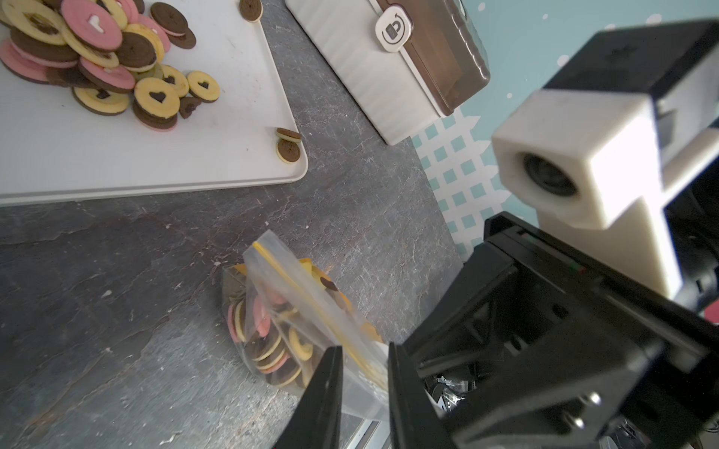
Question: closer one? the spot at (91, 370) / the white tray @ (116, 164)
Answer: The spot at (91, 370).

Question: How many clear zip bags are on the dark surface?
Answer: One

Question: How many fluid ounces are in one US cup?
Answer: 8 fluid ounces

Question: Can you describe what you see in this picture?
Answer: A clear zip bag with small round cookie-like pieces sits on a dark stone-look surface beside a white tray holding more of them, with black gripper fingers in the foreground.

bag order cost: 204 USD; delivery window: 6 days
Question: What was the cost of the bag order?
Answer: 204 USD

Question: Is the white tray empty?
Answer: No, it isn't.

